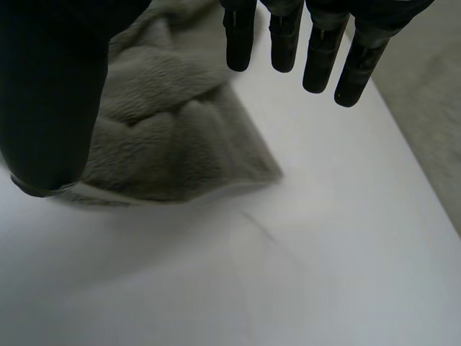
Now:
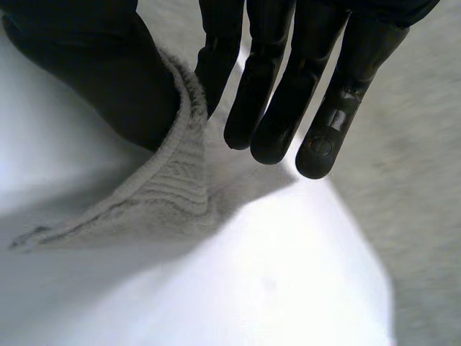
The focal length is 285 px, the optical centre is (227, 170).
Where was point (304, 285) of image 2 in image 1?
out of view
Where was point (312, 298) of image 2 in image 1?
out of view
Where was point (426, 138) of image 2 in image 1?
out of view
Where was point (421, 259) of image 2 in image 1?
out of view
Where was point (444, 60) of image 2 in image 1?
out of view
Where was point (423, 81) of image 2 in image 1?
out of view
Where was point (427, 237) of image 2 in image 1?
out of view
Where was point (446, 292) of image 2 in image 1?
out of view
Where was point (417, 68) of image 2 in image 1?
out of view
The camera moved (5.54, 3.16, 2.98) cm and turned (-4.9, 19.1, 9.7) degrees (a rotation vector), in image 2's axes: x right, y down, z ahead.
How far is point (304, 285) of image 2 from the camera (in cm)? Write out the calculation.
Same point in image 1: out of view, so can't triangulate
Estimated depth ≈ 34.8 cm
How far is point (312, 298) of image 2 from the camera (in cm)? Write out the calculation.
Same point in image 1: out of view, so can't triangulate
Estimated depth ≈ 34.6 cm
